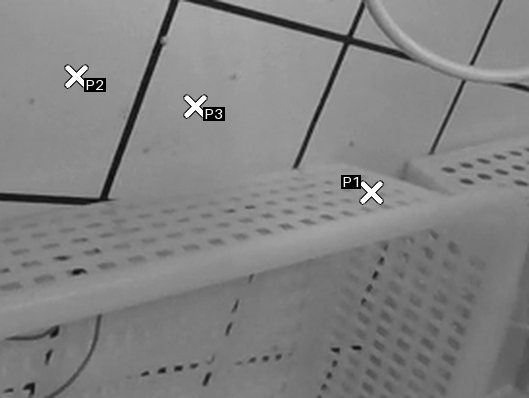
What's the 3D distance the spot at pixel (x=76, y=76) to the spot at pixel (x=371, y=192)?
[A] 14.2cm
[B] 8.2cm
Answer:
A
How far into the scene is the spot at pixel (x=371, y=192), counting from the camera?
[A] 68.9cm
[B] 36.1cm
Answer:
B
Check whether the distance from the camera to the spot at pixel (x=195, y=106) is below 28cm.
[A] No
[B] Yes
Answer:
A
